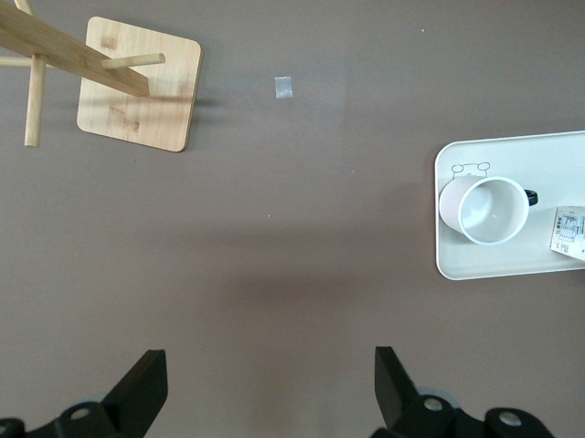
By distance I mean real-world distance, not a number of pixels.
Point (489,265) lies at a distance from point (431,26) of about 38 cm.
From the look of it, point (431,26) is 51 cm from the camera.
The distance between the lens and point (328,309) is 59 cm.
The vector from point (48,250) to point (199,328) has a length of 27 cm.
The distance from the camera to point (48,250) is 56 cm.
